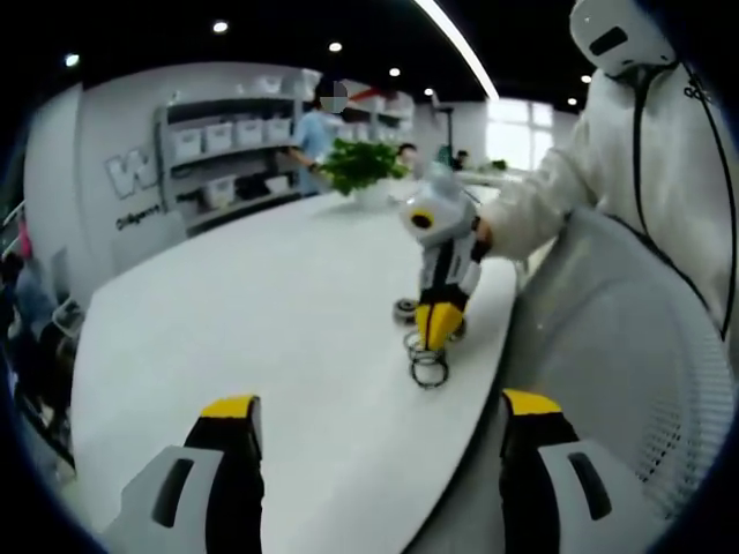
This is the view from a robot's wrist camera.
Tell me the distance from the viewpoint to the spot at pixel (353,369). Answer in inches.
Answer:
10.3 in.
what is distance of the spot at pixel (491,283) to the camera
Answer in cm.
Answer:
41.6 cm.
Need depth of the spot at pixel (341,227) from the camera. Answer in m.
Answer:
0.757 m.
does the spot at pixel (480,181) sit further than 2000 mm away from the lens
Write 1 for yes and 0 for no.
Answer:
1
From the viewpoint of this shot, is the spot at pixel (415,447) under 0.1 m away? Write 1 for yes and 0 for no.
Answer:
0
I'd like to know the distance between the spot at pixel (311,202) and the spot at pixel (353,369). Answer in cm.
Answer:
116.8 cm.
